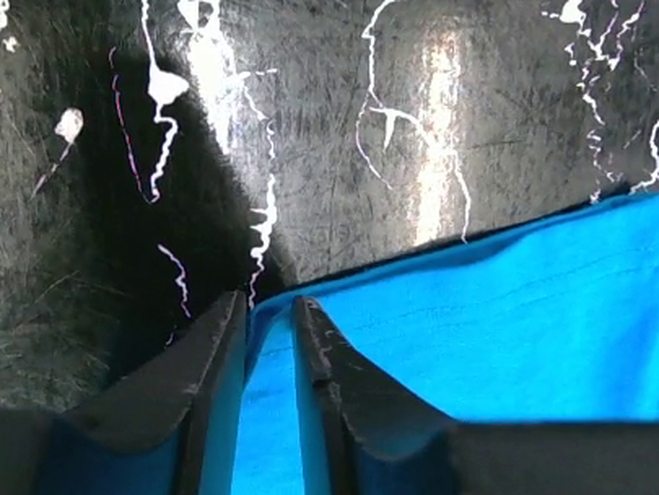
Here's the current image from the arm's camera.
Looking at this photo, what's the depth of the spot at <617, 35>? [inches] Round it. Answer in a sentence.
Answer: That's 6 in.
For this image, determine the depth of the blue t-shirt @ <514, 308>. [inches] Round it. Answer in a sentence.
Answer: It's about 7 in away.
Give me the depth of the spot at <183, 88>. [inches] Round it. Answer in a sentence.
Answer: It's roughly 5 in from the lens.
Which is farther out, the spot at <471, 56> or the spot at <624, 334>? Answer in a sentence.
Answer: The spot at <624, 334> is the more distant one.
nearer the camera? the spot at <638, 140> or the spot at <337, 152>
Answer in a sentence.
Answer: The spot at <337, 152> is closest.
Checking: how far is the spot at <264, 398> from my camera right now? [inches] Round it. Answer in a sentence.
Answer: That's 6 in.
